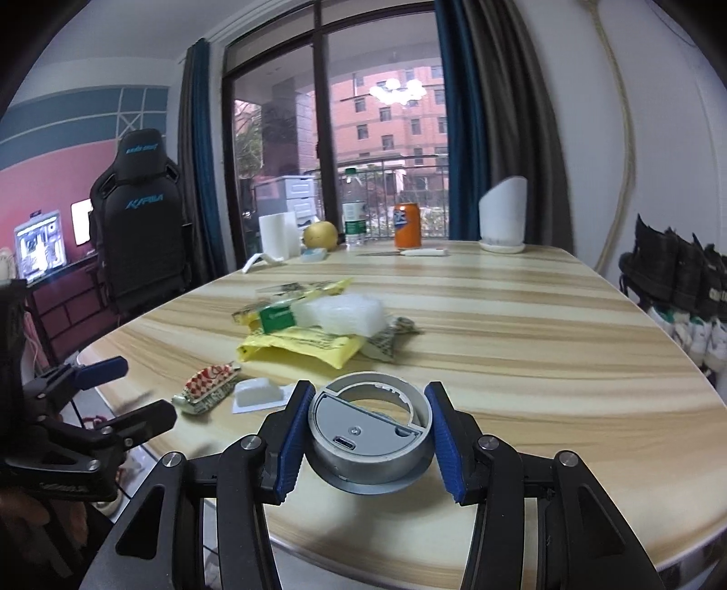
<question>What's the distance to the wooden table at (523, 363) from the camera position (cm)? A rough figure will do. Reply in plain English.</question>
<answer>Somewhere near 20 centimeters.</answer>
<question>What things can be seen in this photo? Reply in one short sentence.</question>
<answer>There is a table with a round grey device, wrappers, a drink can, a bottle and a yellow fruit, plus a black chair, curtains and shoes.</answer>
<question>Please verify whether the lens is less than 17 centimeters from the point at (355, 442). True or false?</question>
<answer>True.</answer>
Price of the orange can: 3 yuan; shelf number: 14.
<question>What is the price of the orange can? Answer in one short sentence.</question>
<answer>The orange can costs 3 yuan.</answer>
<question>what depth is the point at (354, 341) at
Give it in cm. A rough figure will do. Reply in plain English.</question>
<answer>Its depth is about 20 centimeters.</answer>
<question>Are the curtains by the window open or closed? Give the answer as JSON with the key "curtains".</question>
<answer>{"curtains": "open"}</answer>
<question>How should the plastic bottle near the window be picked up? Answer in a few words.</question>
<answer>Grip its sides gently, keep upright.</answer>
